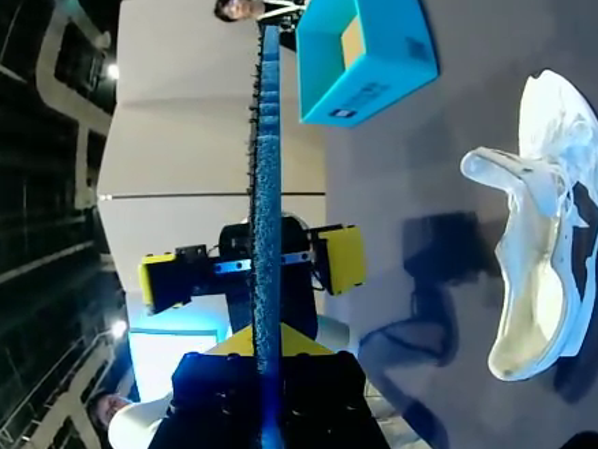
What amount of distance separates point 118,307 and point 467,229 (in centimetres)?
638.5

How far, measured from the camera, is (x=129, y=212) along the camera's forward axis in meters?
1.495

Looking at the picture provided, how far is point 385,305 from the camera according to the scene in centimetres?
59.5

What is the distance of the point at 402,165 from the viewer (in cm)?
53.0

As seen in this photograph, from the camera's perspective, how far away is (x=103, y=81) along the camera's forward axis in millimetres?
4026

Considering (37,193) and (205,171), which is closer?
(205,171)

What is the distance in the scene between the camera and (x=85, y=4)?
104.04 inches

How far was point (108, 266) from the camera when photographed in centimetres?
478.2

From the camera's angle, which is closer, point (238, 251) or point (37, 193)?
point (238, 251)

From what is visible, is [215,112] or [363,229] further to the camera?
[215,112]

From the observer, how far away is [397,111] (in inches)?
20.49

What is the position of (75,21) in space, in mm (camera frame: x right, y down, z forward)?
(-3618, -3446, 2765)

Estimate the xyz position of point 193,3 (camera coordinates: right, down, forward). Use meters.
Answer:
(-0.656, -1.468, 1.388)

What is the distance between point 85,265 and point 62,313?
1.045m

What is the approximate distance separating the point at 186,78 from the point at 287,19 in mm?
760

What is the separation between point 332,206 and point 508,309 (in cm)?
71.8

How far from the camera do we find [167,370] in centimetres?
169.1

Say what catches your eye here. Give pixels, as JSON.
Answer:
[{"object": "insole", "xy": [265, 157]}]
